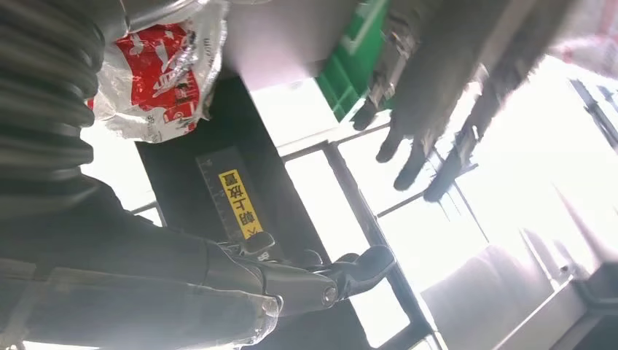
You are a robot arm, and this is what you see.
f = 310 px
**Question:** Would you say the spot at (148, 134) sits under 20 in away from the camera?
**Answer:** yes

